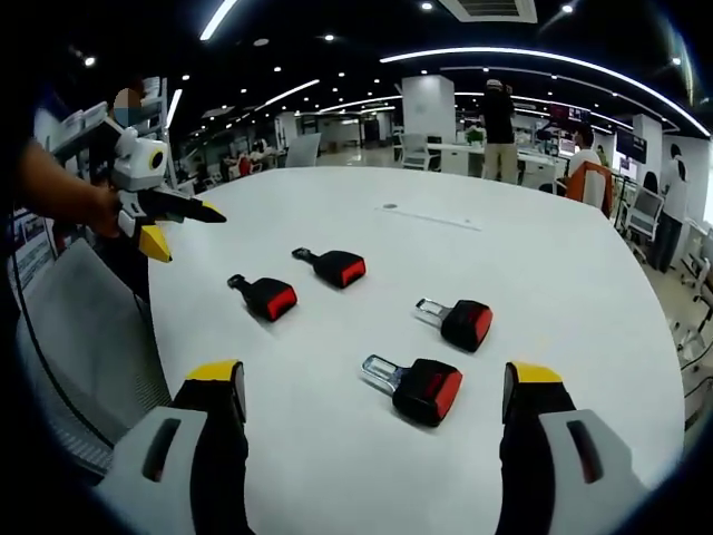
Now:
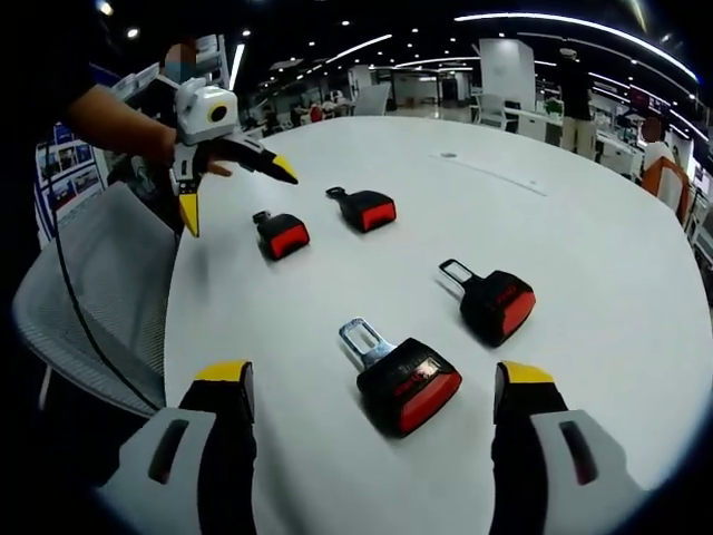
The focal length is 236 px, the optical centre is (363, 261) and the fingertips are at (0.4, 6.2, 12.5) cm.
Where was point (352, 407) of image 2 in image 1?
[391, 418]
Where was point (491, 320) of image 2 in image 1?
[468, 333]
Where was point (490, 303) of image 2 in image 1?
[463, 323]
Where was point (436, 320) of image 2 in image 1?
[425, 344]
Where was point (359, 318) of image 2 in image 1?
[372, 354]
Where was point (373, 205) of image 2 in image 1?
[349, 264]
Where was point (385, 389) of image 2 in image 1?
[416, 395]
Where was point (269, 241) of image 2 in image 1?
[264, 306]
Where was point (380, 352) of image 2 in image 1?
[399, 374]
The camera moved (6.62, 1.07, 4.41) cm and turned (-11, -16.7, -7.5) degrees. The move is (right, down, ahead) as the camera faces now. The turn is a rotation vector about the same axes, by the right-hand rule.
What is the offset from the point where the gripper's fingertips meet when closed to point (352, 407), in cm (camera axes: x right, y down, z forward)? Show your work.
Match in image 1: (391, 418)
Lens distortion: large, but it has little effect on this depth
With the camera's turn undone = (391, 418) rotated by (11, 16.7, 7.5) degrees = (441, 373)
Shift in x = 441 − 352 = 89 px
Pixels from centre = 441 − 363 = 78 px
Depth = (focal length × move right − pixels from centre × move ahead) / shift = (236 × 6.62 − 78 × 4.41) / 89 = (1562.32 − 343.98) / 89 = 1218.34 / 89 = 13.7 cm
Right of the camera ≈ -0.7 cm
Down from the camera ≈ 9.8 cm
Offset = (right, down, depth) − fingertips = (-0.7, 9.8, 13.7) − (0.4, 6.2, 12.5) = (-1.1, 3.6, 1.2) cm
Would closing now pinch that exact spot? no
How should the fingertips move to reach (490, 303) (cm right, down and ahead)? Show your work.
Match in image 1: (463, 323)
Lens distortion: large, but it has little effect on this depth
With the camera's turn undone = (463, 323) rotated by (11, 16.7, 7.5) degrees = (544, 302)
Shift in x = 544 − 490 = 54 px
Pixels from centre = 544 − 363 = 181 px
Depth = (focal length × move right − pixels from centre × move ahead) / shift = (236 × 6.62 − 181 × 4.41) / 54 = (1562.32 − 798.21) / 54 = 764.11 / 54 = 14.2 cm
Right of the camera ≈ 8.7 cm
Down from the camera ≈ 2.9 cm
Offset = (right, down, depth) − fingertips = (8.7, 2.9, 14.2) − (0.4, 6.2, 12.5) = (8.3, -3.3, 1.7) cm
Would closing now pinch that exact spot? no
